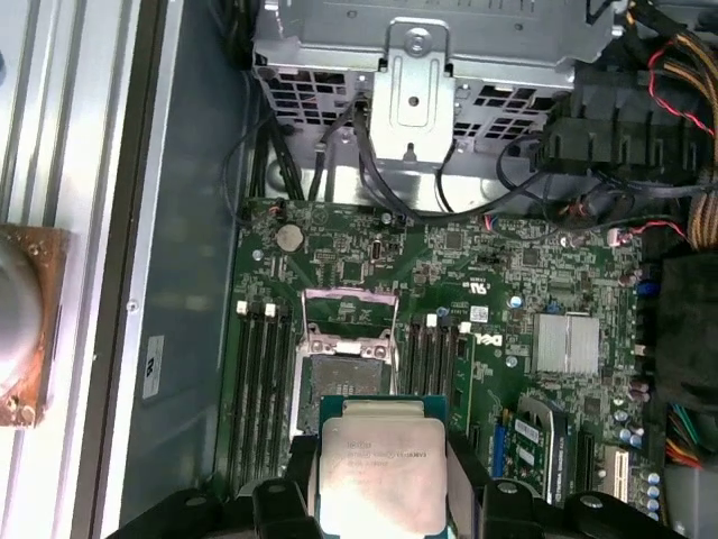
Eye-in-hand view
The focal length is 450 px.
Is the separation between the drive cage at (411, 67) and the camera under 10 centimeters? No.
Depth-wise, which is further back, the point at (314, 496) or the point at (40, 457)? Use a full sentence. Of the point at (314, 496) and the point at (40, 457), the camera is farther from the point at (40, 457).
Quick one: depth of the motherboard at (505, 270)? (Unit: centimetres) Use a full sentence. The camera is separated from the motherboard at (505, 270) by 33.3 centimeters.
Find the depth of the point at (283, 168). (Unit: centimetres) Use a full sentence. In camera coordinates, the point at (283, 168) has a depth of 35.0 centimeters.
distance from camera to the point at (698, 118)? (Unit: centimetres) Tell me briefly. The point at (698, 118) is at a depth of 25.7 centimeters.
From the motherboard at (505, 270), how far is the drive cage at (411, 67)? (Unit: centimetres) Use a full sentence. The motherboard at (505, 270) and the drive cage at (411, 67) are 15.9 centimeters apart.
i need the depth for the point at (348, 318)
(Unit: centimetres) Use a full sentence. The distance from the camera to the point at (348, 318) is 33.0 centimeters.
Estimate the distance from the camera to the point at (684, 511). (Unit: centimetres) Use a full sentence. Along the camera's viewing axis, the point at (684, 511) is 30.1 centimeters out.
